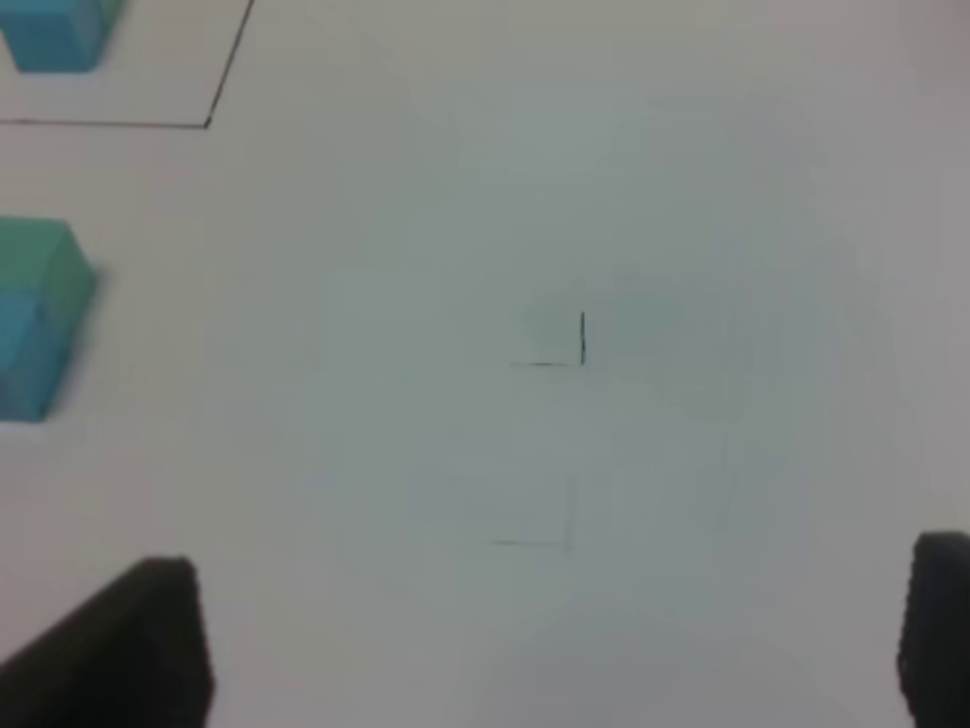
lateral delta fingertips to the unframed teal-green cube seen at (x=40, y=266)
Left: 20.1cm.
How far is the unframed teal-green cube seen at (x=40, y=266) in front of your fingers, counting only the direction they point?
29.7cm.
